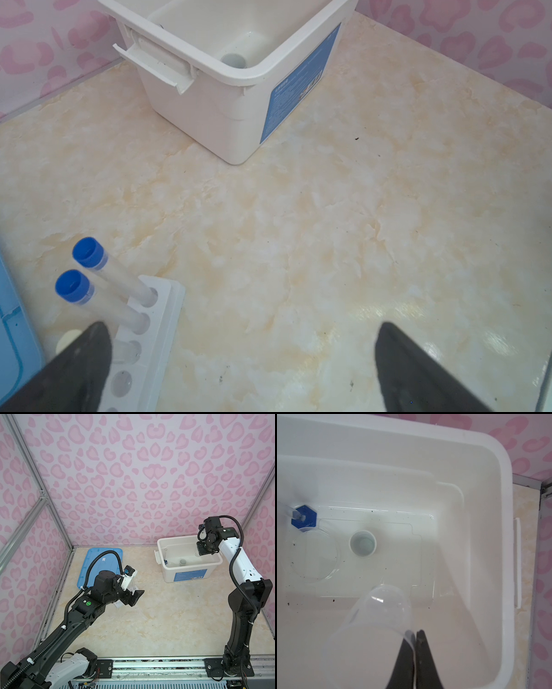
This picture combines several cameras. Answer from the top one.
(1) how much to nudge the hand left or right for the white rack near 160,318
[mm]
Solution: left: 71
(2) how far forward along the gripper's pointing direction is the white rack near 160,318 relative to the finger tips
[mm] Number only.
Solution: 121
